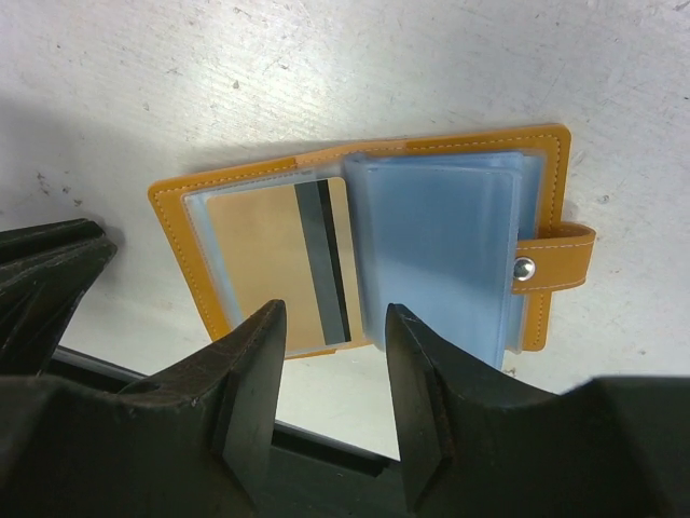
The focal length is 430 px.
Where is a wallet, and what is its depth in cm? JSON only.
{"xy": [444, 227], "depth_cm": 16.1}
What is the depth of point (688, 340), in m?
0.193
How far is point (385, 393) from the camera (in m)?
0.243
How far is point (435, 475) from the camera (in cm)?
7.1
